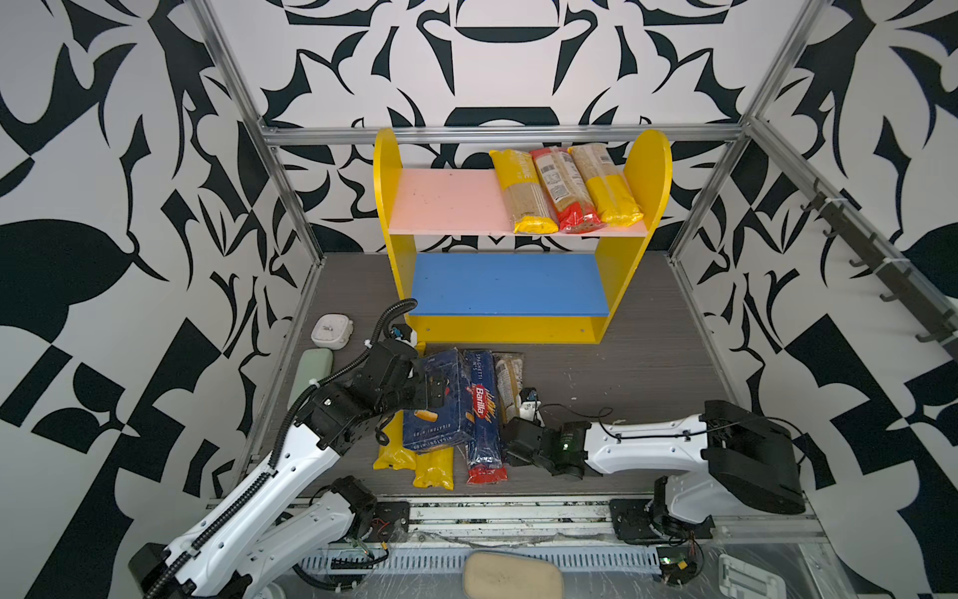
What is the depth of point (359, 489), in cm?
67.5
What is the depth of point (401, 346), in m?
0.57
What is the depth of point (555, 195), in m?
0.73
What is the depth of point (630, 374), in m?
0.97
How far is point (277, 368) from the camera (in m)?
1.03
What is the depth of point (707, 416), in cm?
47.4
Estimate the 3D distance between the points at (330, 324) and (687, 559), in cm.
95.0
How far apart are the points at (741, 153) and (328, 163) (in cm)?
107.9
